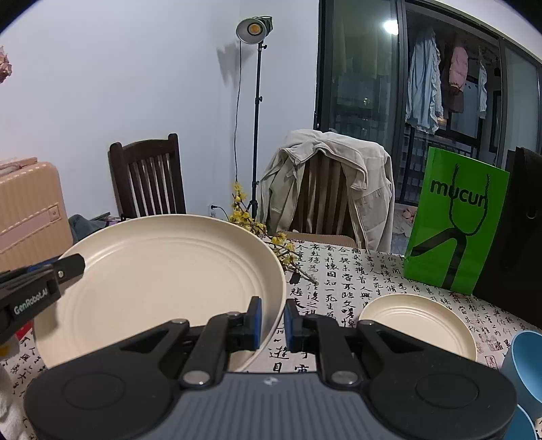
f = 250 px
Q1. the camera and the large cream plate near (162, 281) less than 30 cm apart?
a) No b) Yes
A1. b) Yes

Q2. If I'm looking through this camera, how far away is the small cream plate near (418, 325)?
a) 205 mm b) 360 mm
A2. b) 360 mm

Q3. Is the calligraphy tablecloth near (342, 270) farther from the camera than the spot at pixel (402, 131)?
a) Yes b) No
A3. b) No

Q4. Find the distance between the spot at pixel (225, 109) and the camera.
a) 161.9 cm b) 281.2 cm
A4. a) 161.9 cm

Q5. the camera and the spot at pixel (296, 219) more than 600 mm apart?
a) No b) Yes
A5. b) Yes

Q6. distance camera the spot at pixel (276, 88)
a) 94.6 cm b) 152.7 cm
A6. b) 152.7 cm

